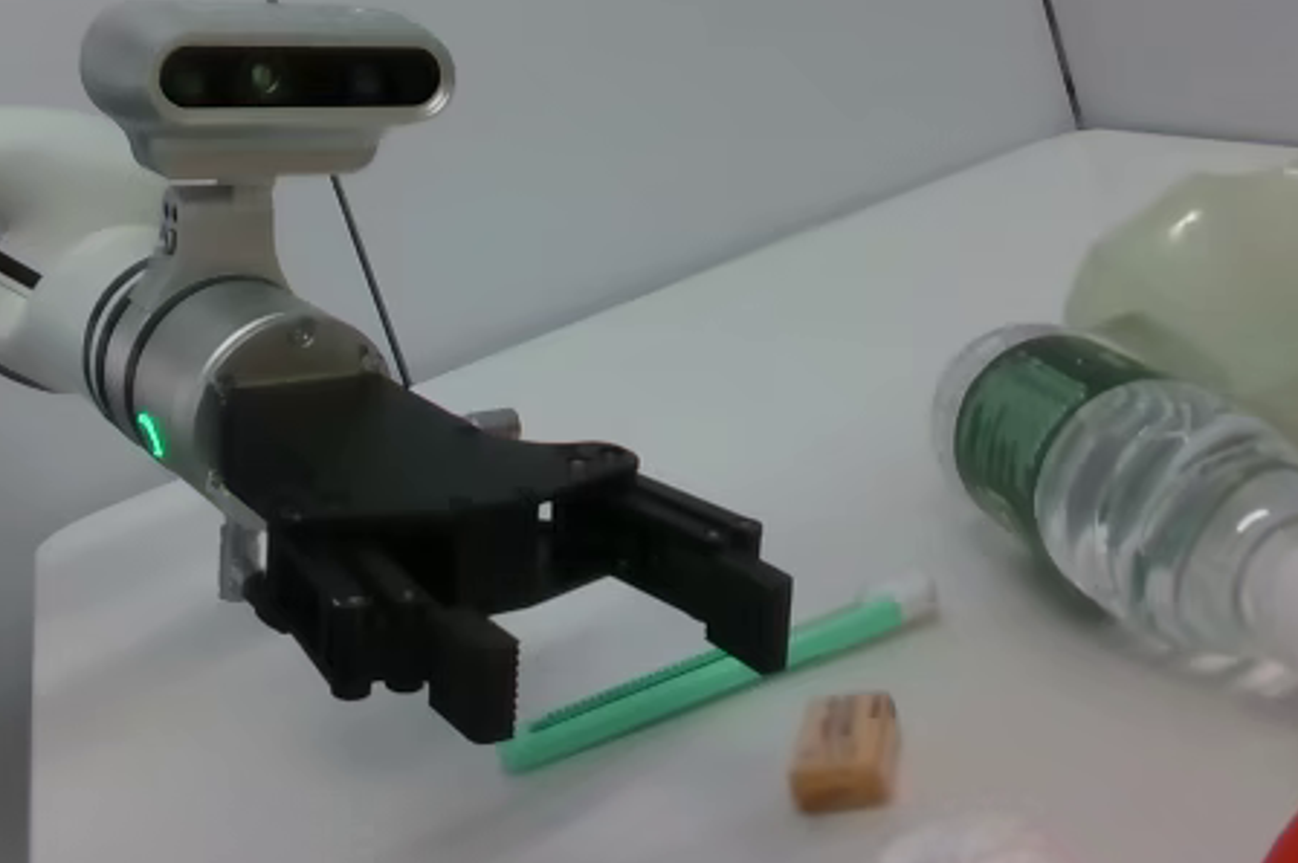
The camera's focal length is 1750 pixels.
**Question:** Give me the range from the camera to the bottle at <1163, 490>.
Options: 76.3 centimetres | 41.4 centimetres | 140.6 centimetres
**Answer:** 41.4 centimetres

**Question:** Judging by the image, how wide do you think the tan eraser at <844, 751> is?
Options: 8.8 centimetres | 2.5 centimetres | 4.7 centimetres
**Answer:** 2.5 centimetres

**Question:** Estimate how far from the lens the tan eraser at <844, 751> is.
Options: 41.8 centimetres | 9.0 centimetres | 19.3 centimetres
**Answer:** 41.8 centimetres

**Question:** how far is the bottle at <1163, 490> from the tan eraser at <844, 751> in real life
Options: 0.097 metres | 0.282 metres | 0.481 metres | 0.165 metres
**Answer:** 0.097 metres

